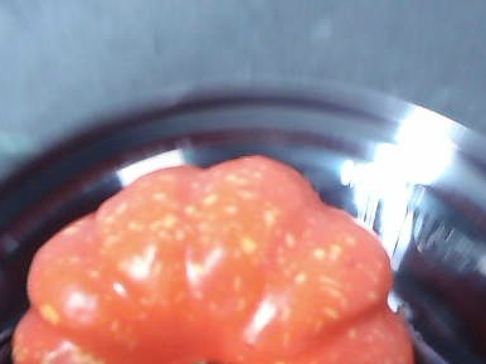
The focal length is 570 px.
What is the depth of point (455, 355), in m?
0.110
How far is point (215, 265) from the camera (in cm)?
9.9
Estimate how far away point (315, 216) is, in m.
0.113
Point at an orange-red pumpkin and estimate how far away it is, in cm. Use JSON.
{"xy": [215, 310], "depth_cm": 9.9}
